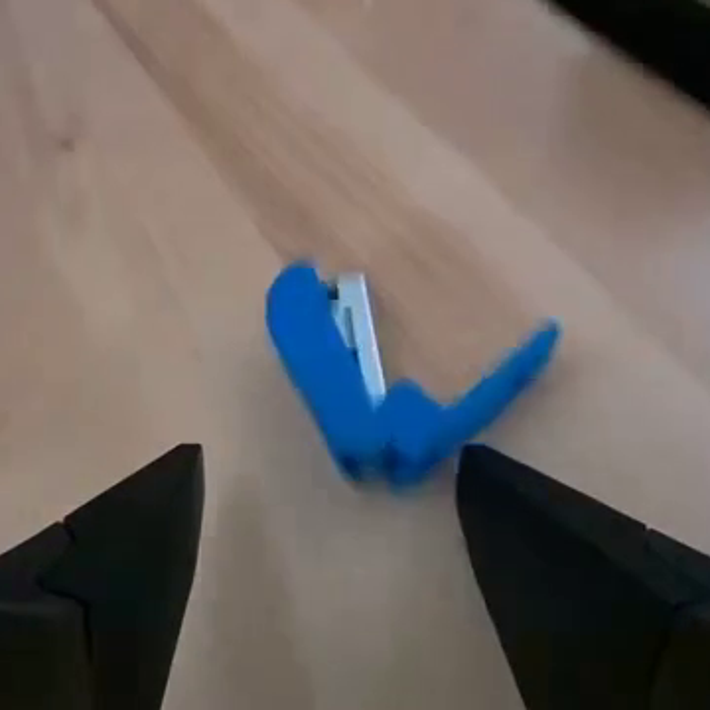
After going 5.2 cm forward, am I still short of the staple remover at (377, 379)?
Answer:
no
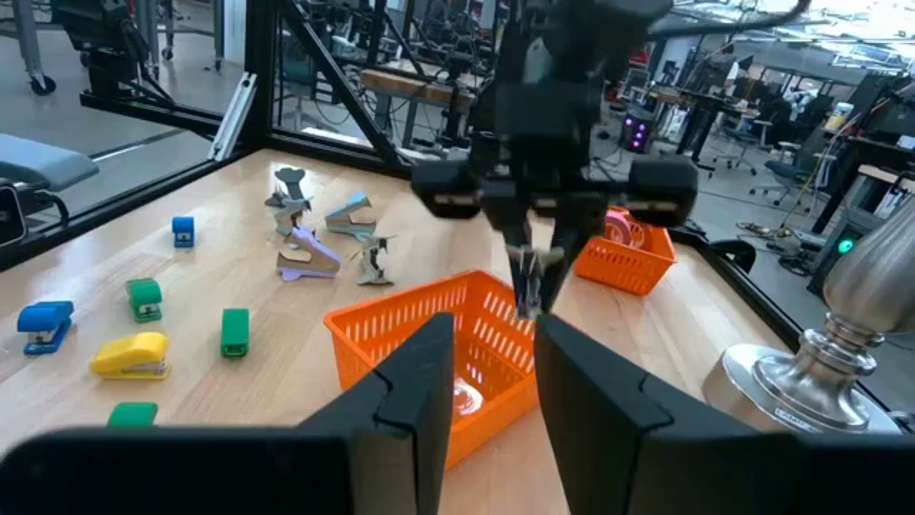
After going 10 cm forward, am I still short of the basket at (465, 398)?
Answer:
yes
